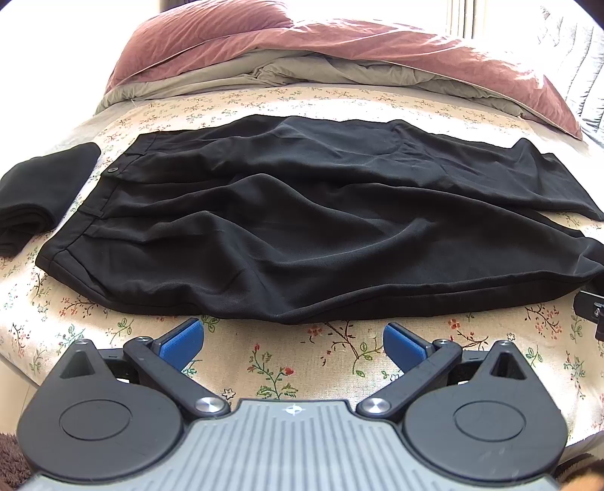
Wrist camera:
the pink duvet seen at x=339, y=45 depth value ... 591 mm.
the spot at pixel x=239, y=132 camera distance ... 435 mm.
front-most of the floral bed sheet seen at x=286, y=362, the spot at pixel x=434, y=88 ... The floral bed sheet seen at x=286, y=362.
the spot at pixel x=428, y=94 z distance from camera ... 638 mm.
